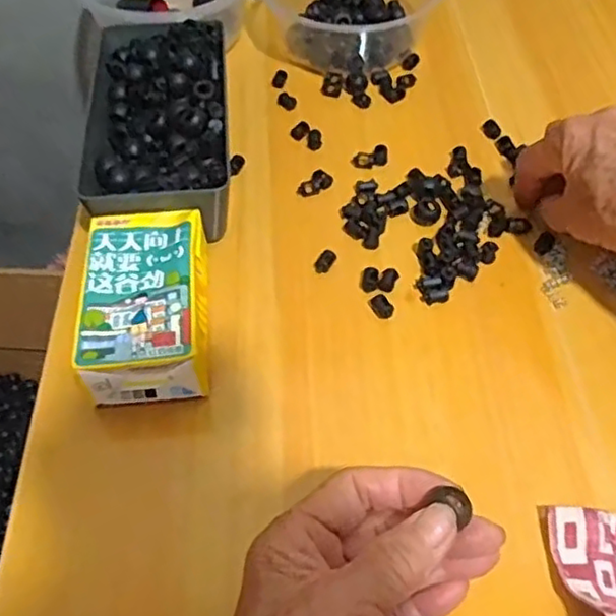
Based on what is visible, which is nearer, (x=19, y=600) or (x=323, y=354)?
(x=19, y=600)

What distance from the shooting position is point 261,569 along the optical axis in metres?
0.251

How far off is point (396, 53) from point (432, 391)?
310 millimetres

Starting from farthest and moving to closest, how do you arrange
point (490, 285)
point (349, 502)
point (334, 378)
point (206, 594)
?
point (490, 285), point (334, 378), point (206, 594), point (349, 502)

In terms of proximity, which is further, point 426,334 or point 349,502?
point 426,334

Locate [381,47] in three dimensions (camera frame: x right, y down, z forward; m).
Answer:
(0.060, -0.213, 0.548)

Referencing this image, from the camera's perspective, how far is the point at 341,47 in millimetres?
541

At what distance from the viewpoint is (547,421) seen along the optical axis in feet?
1.175

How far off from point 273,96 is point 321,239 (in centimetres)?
15.5

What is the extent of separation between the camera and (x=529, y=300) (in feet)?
1.340

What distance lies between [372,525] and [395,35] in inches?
16.60

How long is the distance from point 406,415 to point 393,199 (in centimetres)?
15.7

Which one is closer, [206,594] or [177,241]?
[206,594]

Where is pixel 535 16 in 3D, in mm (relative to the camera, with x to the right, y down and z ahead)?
(203, -260, 600)

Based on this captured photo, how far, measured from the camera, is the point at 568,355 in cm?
38.4

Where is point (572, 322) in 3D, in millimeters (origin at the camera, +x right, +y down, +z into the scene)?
(156, 9, 396)

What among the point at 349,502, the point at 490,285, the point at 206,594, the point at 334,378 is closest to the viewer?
the point at 349,502

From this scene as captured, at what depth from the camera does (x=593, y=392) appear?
14.46 inches

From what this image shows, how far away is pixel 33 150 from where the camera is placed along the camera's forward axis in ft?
2.507

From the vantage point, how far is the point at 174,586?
1.008ft

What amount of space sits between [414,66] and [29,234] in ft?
1.883

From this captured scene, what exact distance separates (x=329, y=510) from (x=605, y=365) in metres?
0.196

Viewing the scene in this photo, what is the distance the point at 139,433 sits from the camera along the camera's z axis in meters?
0.352
